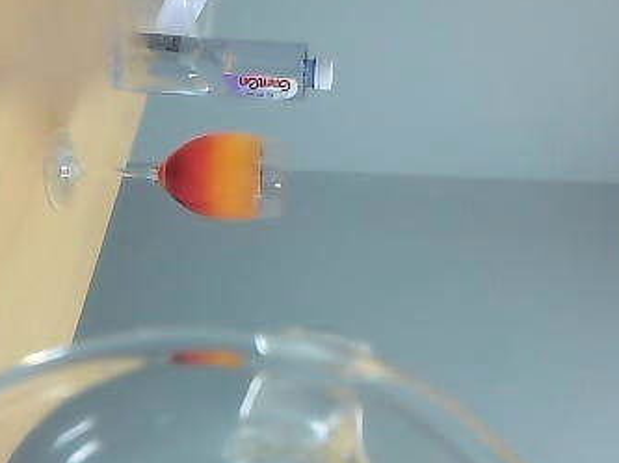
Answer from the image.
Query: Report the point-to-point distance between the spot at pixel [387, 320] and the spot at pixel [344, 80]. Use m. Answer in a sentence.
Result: That's roughly 0.69 m.
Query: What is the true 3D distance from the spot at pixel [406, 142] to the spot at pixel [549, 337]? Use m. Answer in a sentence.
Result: It's about 0.73 m.
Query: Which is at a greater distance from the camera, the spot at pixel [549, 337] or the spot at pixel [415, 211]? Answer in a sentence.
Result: The more distant is the spot at pixel [415, 211].
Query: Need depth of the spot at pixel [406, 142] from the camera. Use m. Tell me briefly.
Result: Somewhere near 2.52 m.
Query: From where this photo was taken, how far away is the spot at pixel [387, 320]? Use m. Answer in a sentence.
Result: That's 2.19 m.
